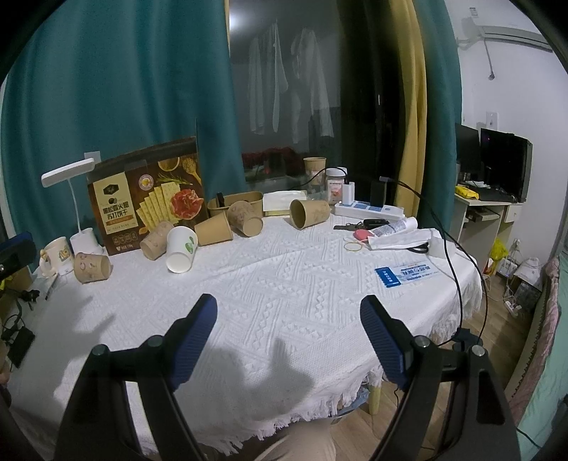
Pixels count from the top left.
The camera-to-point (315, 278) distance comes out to 0.369 m.
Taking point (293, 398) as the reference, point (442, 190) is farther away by 0.613 m.
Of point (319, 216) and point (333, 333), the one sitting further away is point (319, 216).
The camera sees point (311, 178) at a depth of 0.692 m.
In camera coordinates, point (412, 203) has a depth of 0.931 m.
